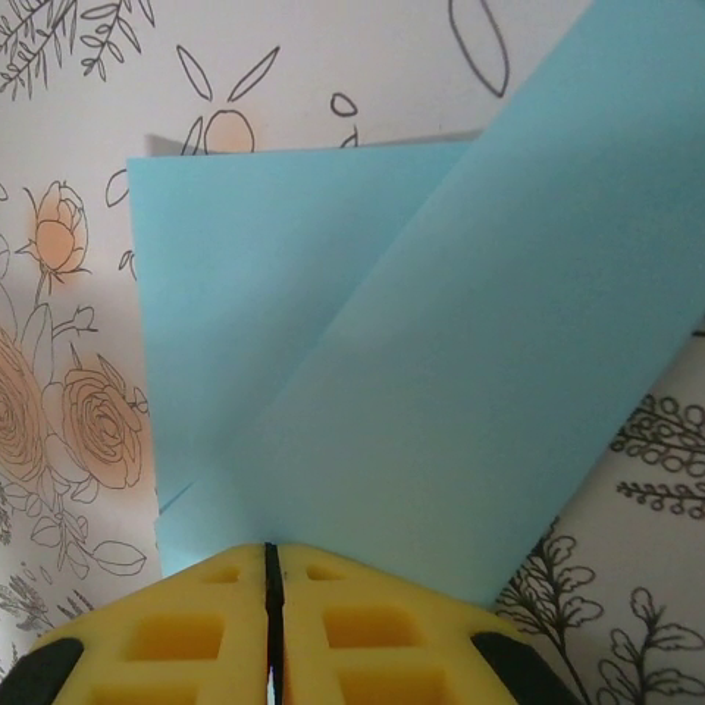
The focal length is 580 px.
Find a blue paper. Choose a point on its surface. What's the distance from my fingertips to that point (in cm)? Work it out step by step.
Where the fingertips would meet: at (275, 570), depth ≈ 9.3 cm
Blue paper: at (467, 385), depth ≈ 6.6 cm
Forward = object depth - fingertip depth = 6.6 - 9.3 = -2.7 cm
Right of the fingertips ≈ 2.2 cm
Down from the fingertips ≈ -3.2 cm
Total distance = √(forward² + right² + down²) = √((-2.7)² + 2.2² + (-3.2)²) = 4.7 cm
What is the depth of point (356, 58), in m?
0.065
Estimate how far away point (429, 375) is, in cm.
6.9
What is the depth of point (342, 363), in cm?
7.6
